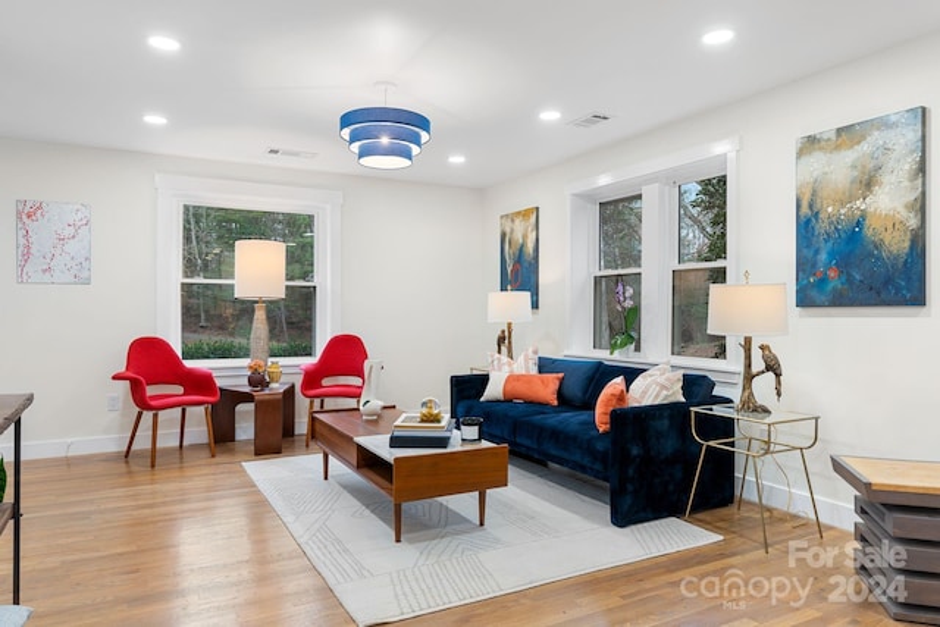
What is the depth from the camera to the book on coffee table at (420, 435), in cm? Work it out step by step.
Edges: (388, 440), (452, 433)
Real span across the view ≈ 32.2 cm
Span in pixels = √((452 − 388)² + (440 − 433)²) = 64 px
Focal length ≈ 620 px
Depth = focal length × real span / span in pixels = 620 × 32.2 / 64 = 311.9 cm
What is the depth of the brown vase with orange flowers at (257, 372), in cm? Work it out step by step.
Edges: (257, 359), (256, 389)
Real span across the view ≈ 24.9 cm
Span in pixels = √((257 − 256)² + (389 − 359)²) = 30 px
Depth = focal length × real span / span in pixels = 620 × 24.9 / 30 = 514.6 cm
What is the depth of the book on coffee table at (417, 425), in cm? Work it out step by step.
Edges: (393, 422), (453, 423)
Real span across the view ≈ 31.4 cm
Span in pixels = √((453 − 393)² + (423 − 422)²) = 60 px
Depth = focal length × real span / span in pixels = 620 × 31.4 / 60 = 324.5 cm
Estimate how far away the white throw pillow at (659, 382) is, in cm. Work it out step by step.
Edges: (628, 390), (682, 390)
Real span across the view ≈ 31.7 cm
Span in pixels = 682 − 628 = 54 px
Depth = focal length × real span / span in pixels = 620 × 31.7 / 54 = 364.0 cm
